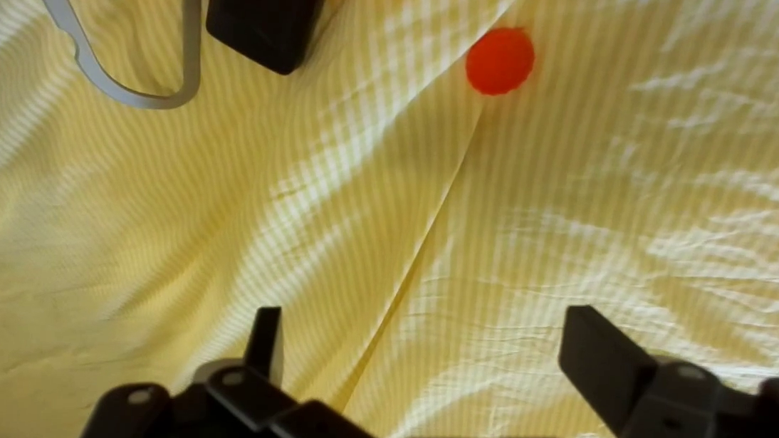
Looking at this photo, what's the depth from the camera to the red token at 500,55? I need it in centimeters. ~25.1 cm
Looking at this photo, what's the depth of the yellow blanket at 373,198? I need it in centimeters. ~33.3 cm
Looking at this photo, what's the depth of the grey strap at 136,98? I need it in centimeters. ~31.0 cm
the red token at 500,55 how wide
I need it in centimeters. ~3.2 cm
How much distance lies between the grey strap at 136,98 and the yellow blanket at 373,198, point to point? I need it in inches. ~6.1 in
